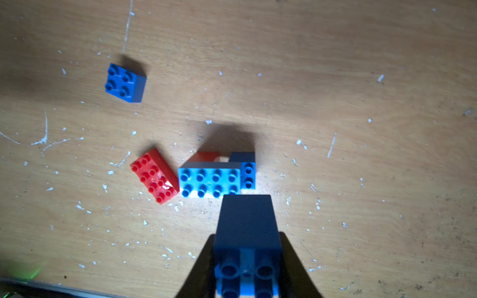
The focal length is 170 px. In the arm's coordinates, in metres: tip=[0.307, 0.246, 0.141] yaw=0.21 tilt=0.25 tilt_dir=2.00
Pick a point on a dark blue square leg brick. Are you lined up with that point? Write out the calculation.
Dark blue square leg brick: pixel (248, 177)
Where the gripper would land: (242, 243)
Offset right in the picture ≈ 0.001 m
Offset up in the picture ≈ 0.001 m
Picture right, in the arm's axes = (cos(yaw), sin(yaw)) = (cos(0.21), sin(0.21)) = (0.978, 0.208)
Picture up, in the arm's axes = (-sin(yaw), cos(yaw)) = (-0.208, 0.978)
Move = offset right × picture right + offset up × picture up = 0.001 × (0.978, 0.208) + 0.001 × (-0.208, 0.978) = (0.001, 0.001) m
Goal = tip + move = (0.307, 0.246) + (0.001, 0.001) = (0.308, 0.247) m
Distance to move = √(0.001² + 0.001²) = 0.001 m
Lined up (within 0.02 m)? 0.001 < 0.02, so yes
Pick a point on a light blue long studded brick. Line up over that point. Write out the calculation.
Light blue long studded brick: pixel (210, 180)
Where the gripper would land: (242, 243)
Offset right in the picture ≈ -0.036 m
Offset up in the picture ≈ 0.004 m
Picture right, in the arm's axes = (cos(yaw), sin(yaw)) = (cos(0.21), sin(0.21)) = (0.978, 0.208)
Picture up, in the arm's axes = (-sin(yaw), cos(yaw)) = (-0.208, 0.978)
Move = offset right × picture right + offset up × picture up = -0.036 × (0.978, 0.208) + 0.004 × (-0.208, 0.978) = (-0.036, -0.004) m
Goal = tip + move = (0.307, 0.246) + (-0.036, -0.004) = (0.271, 0.242) m
Distance to move = √((-0.036)² + (-0.004)²) = 0.036 m
Lined up before moving (within 0.02 m)? 0.036 ≥ 0.02, so no
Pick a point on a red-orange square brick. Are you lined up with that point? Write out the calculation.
Red-orange square brick: pixel (206, 156)
Where the gripper would land: (242, 243)
Offset right in the picture ≈ -0.052 m
Offset up in the picture ≈ 0.016 m
Picture right, in the arm's axes = (cos(yaw), sin(yaw)) = (cos(0.21), sin(0.21)) = (0.978, 0.208)
Picture up, in the arm's axes = (-sin(yaw), cos(yaw)) = (-0.208, 0.978)
Move = offset right × picture right + offset up × picture up = -0.052 × (0.978, 0.208) + 0.016 × (-0.208, 0.978) = (-0.054, 0.005) m
Goal = tip + move = (0.307, 0.246) + (-0.054, 0.005) = (0.253, 0.251) m
Distance to move = √((-0.054)² + 0.005²) = 0.054 m
Lined up (within 0.02 m)? 0.054 ≥ 0.02, so no
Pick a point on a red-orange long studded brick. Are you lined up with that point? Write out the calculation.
Red-orange long studded brick: pixel (154, 175)
Where the gripper would land: (242, 243)
Offset right in the picture ≈ -0.119 m
Offset up in the picture ≈ -0.007 m (measured in the arm's xy plane; from this camera angle, the point appears above the landing spot)
Picture right, in the arm's axes = (cos(yaw), sin(yaw)) = (cos(0.21), sin(0.21)) = (0.978, 0.208)
Picture up, in the arm's axes = (-sin(yaw), cos(yaw)) = (-0.208, 0.978)
Move = offset right × picture right + offset up × picture up = -0.119 × (0.978, 0.208) + (-0.007) × (-0.208, 0.978) = (-0.115, -0.032) m
Goal = tip + move = (0.307, 0.246) + (-0.115, -0.032) = (0.192, 0.214) m
Distance to move = √((-0.115)² + (-0.032)²) = 0.119 m
Lined up (within 0.02 m)? 0.119 ≥ 0.02, so no
